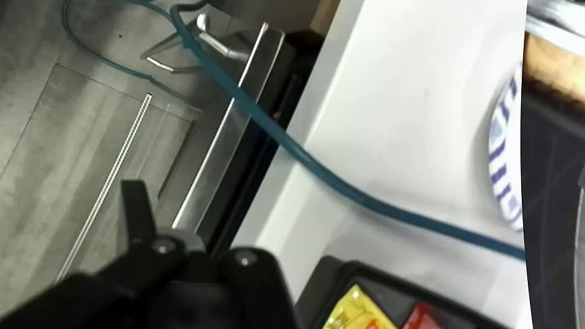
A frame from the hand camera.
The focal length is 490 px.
Q1. Depth reading at the surface at (x=245, y=326)? Report lengths in mm.
A1. About 84 millimetres.

Q2. the surface at (x=124, y=260) further than 200 millimetres from cam
Yes or no?
A2. No.

Q3. How much more depth does the surface at (x=142, y=132) have than the surface at (x=29, y=311)? Report lengths in mm.
A3. Just about 1093 millimetres.

Q4. If you measured straight from the surface at (x=245, y=326) to the surface at (x=64, y=40) with a ruler, what would you get? Report lengths in mm.
A4. It comes to 1212 millimetres.

Q5. What is the Euclidean distance between the surface at (x=35, y=154) and the surface at (x=53, y=41)? Report lengths in mm.
A5. About 284 millimetres apart.

